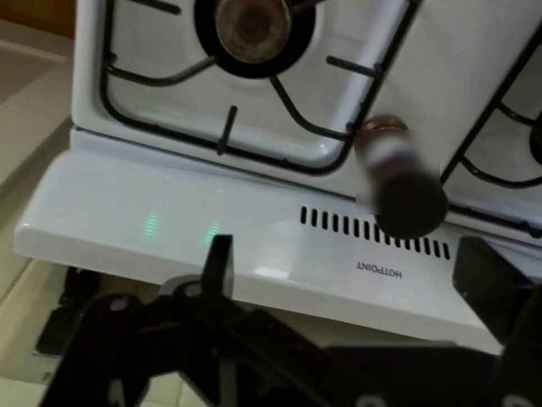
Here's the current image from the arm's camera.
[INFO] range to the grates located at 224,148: 38.5 cm
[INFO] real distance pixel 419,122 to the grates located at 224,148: 17.8 cm
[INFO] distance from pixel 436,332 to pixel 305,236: 15.4 cm
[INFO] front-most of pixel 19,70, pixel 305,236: pixel 305,236
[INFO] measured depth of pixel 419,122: 37.6 cm
